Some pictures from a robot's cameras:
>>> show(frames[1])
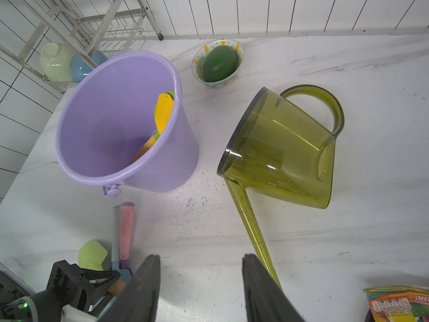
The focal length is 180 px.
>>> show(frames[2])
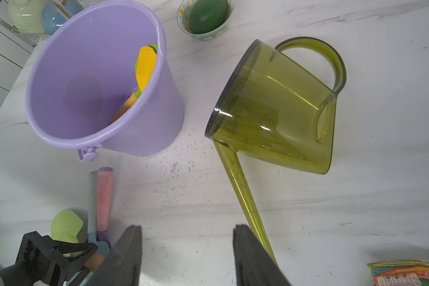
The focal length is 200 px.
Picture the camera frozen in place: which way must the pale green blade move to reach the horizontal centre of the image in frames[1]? right
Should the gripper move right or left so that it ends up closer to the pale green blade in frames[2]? left
